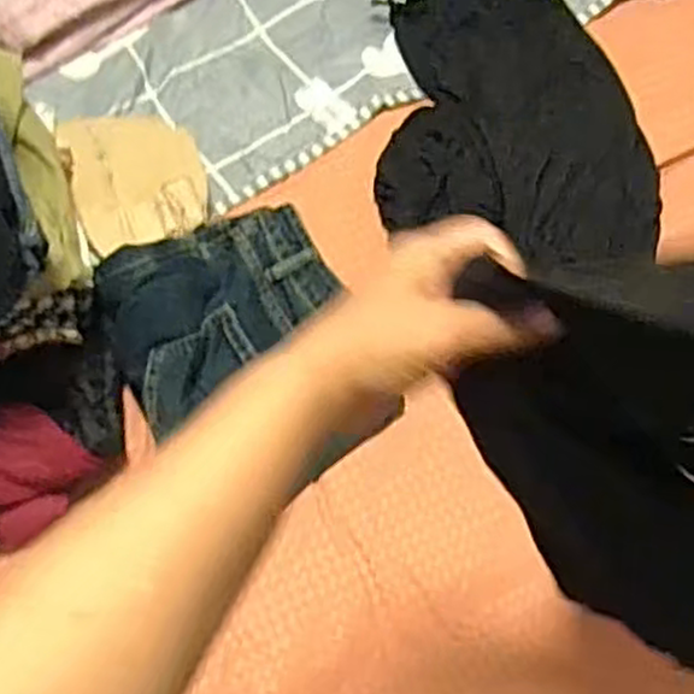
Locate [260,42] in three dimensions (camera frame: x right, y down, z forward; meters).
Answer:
(-0.108, -0.381, 1.102)

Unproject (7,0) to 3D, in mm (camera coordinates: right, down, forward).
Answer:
(-396, -405, 1030)

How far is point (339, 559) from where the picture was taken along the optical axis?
83.4 cm

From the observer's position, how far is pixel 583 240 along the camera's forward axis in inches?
38.17

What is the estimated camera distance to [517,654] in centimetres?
80.5

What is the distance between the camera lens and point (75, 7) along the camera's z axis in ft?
3.39

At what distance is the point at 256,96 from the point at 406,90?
182 mm

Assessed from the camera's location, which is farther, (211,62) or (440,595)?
(211,62)

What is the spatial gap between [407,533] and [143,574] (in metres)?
0.56

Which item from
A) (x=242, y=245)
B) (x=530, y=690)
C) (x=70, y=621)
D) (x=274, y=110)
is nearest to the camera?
(x=70, y=621)

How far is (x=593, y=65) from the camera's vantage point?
3.563 feet

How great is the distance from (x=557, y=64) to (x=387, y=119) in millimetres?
236

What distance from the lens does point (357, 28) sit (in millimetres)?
1109

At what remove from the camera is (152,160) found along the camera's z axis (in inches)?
37.48

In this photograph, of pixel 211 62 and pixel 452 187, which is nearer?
pixel 452 187

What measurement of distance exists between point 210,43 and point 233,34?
0.106 feet

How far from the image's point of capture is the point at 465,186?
0.95 metres

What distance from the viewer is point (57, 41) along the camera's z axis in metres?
1.04

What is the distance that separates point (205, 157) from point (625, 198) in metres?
0.48

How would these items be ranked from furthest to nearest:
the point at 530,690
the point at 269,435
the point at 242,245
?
the point at 242,245, the point at 530,690, the point at 269,435

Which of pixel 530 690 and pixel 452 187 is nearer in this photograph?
pixel 530 690

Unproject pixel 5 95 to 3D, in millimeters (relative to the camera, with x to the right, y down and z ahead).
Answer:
(-312, -230, 806)

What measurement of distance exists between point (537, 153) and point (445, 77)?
0.15 m
